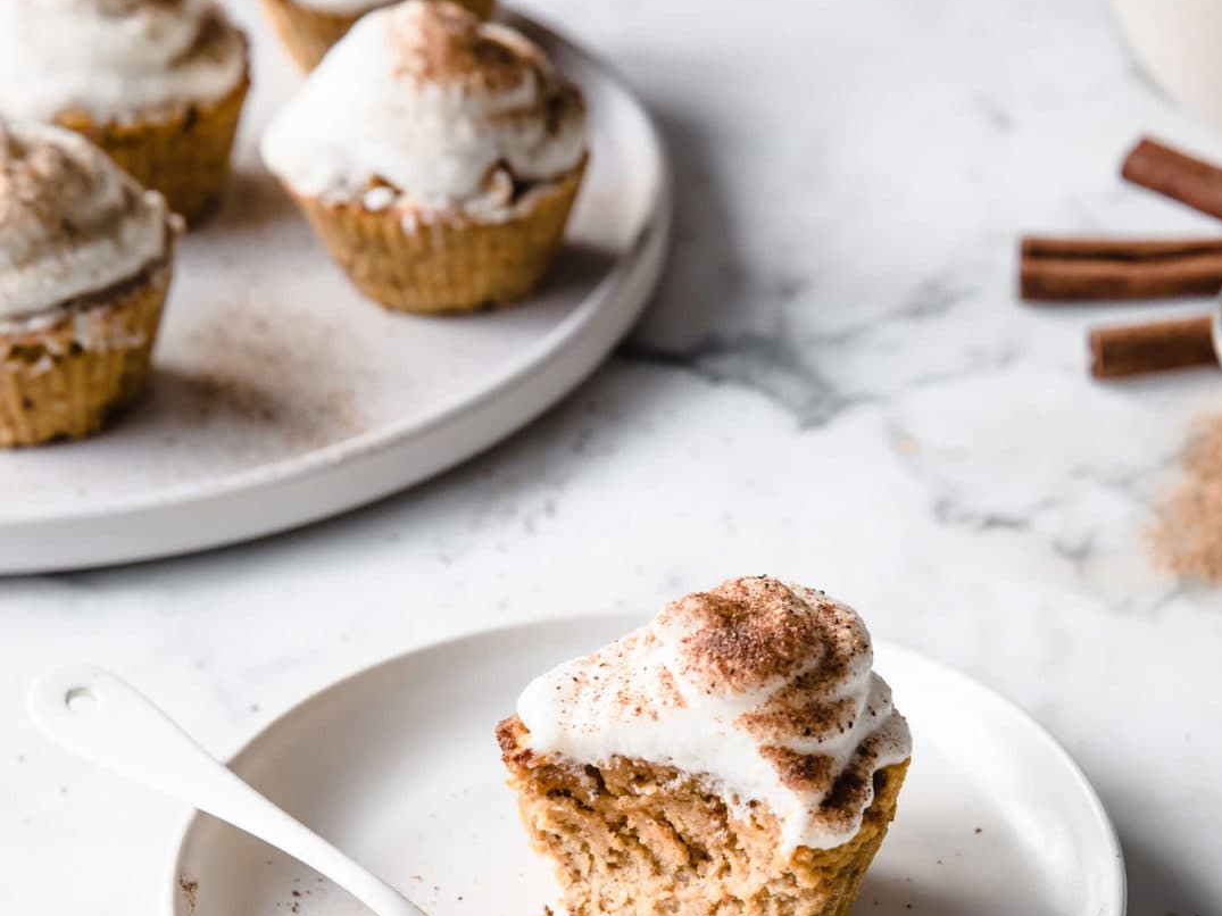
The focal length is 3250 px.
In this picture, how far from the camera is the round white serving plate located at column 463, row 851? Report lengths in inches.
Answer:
22.6 in
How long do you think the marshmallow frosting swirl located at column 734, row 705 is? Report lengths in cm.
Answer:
6.1 cm
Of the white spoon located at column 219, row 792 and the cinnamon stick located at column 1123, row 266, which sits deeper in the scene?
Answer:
The cinnamon stick
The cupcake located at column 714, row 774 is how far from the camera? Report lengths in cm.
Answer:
53.4 cm
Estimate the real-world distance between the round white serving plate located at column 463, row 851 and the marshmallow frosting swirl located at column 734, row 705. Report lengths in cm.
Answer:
7.3 cm
